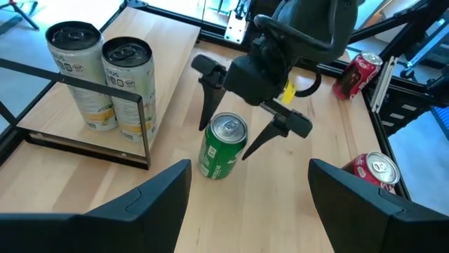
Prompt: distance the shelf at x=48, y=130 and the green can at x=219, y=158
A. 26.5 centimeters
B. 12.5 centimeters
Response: A

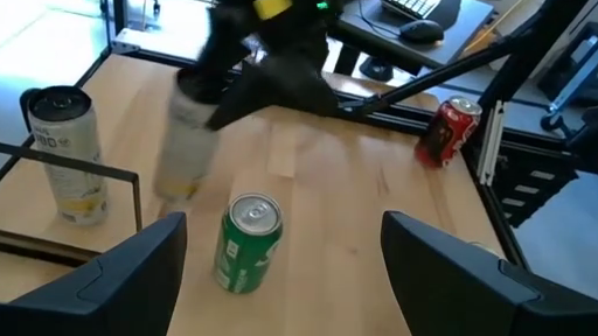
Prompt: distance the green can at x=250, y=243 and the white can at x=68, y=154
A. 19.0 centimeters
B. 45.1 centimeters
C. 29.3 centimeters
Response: A

